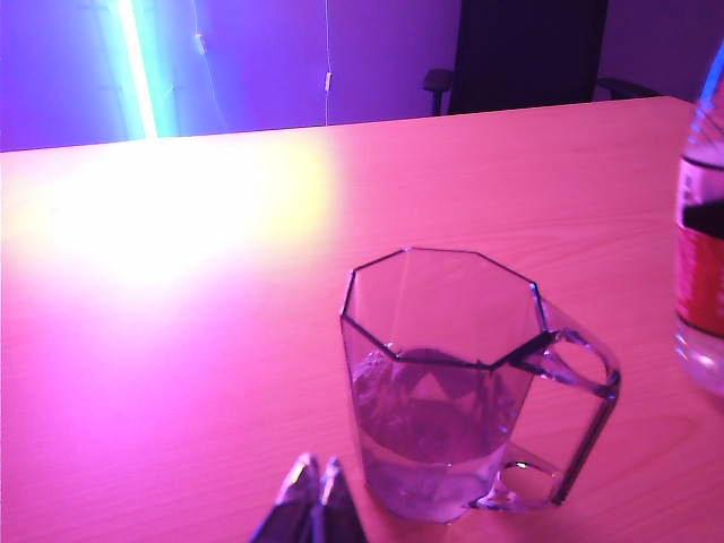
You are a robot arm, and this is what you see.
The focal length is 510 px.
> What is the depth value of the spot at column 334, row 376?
31.0 centimeters.
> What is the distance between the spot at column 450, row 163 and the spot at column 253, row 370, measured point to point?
38.9 centimeters.
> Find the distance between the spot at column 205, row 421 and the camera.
27.9 centimeters.
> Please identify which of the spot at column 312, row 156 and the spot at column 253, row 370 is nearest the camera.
The spot at column 253, row 370.
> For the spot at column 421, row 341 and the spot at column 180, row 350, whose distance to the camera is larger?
The spot at column 180, row 350.
